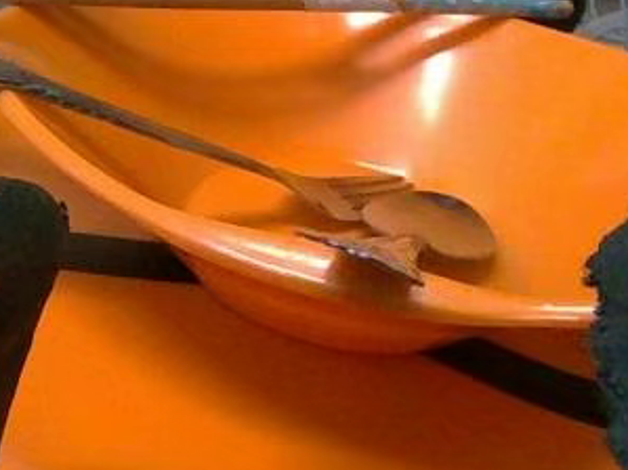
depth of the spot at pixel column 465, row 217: 0.252 metres
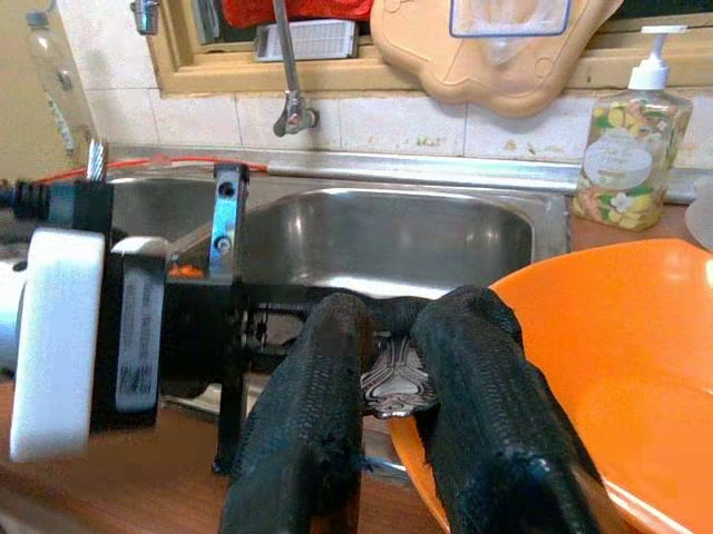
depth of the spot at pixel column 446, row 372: 0.075 metres
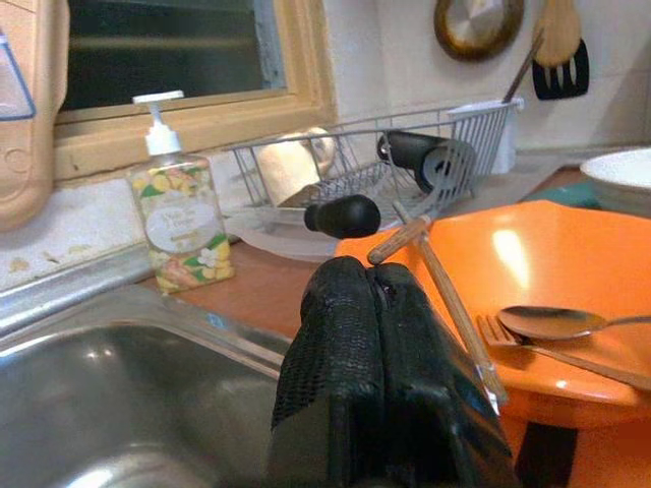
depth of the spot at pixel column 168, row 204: 0.375 metres
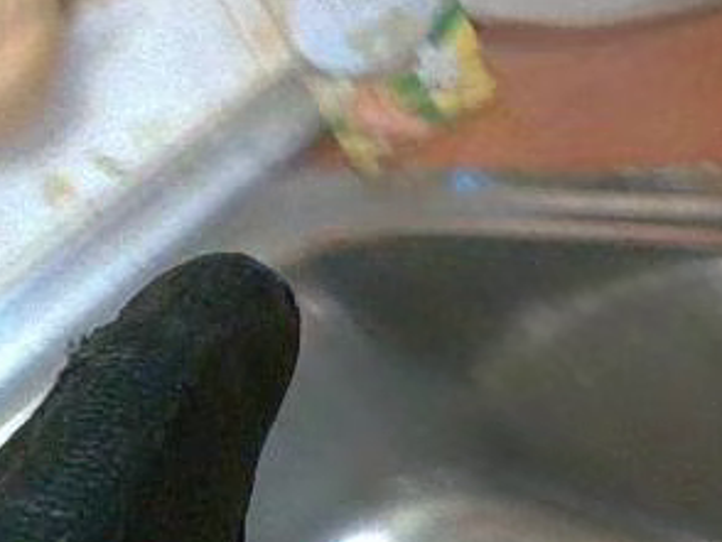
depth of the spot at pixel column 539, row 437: 0.384 metres
